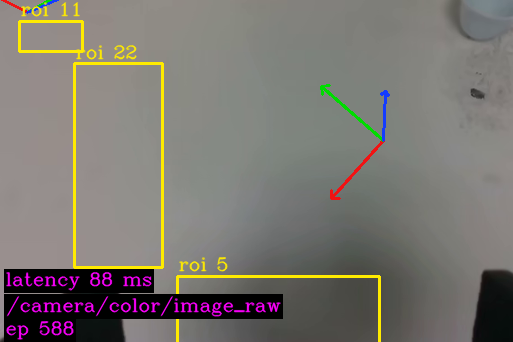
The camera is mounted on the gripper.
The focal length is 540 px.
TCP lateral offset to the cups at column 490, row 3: 6 inches to the right
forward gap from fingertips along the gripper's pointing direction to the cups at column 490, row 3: 15 inches
